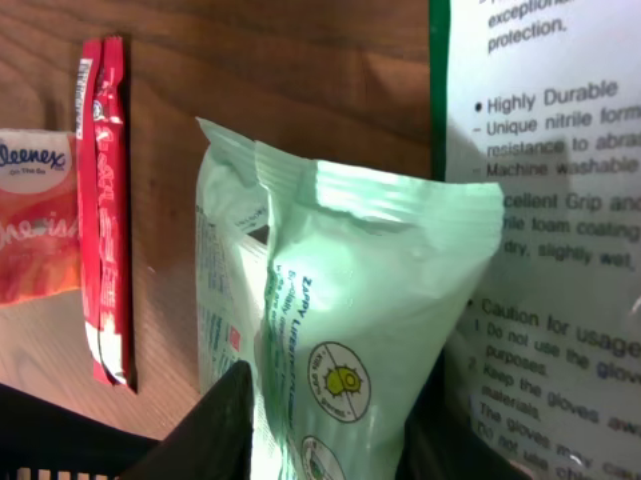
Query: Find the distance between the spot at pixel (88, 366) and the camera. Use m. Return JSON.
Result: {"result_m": 0.238}
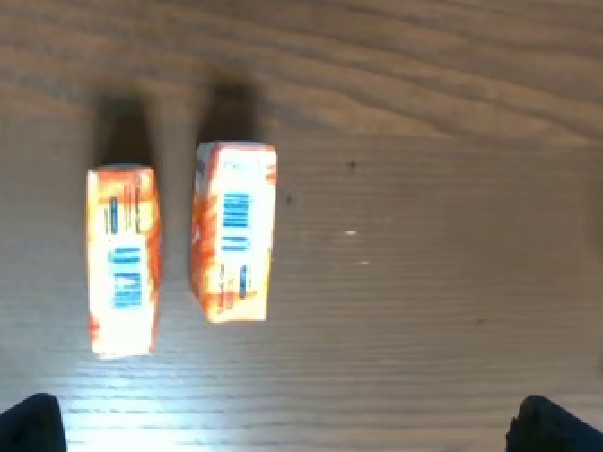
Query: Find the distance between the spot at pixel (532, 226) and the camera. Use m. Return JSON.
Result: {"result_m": 0.341}
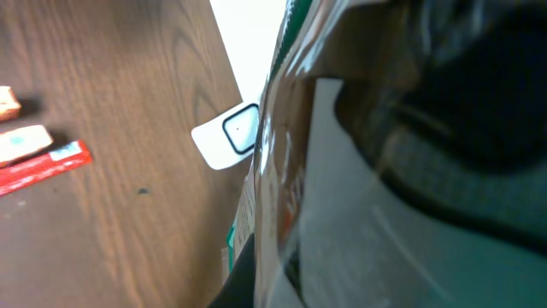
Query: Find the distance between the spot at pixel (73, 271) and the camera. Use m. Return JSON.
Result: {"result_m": 0.363}
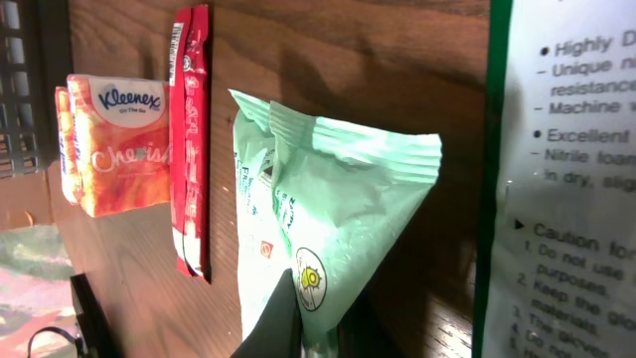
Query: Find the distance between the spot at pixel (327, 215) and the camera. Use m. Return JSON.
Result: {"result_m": 0.076}
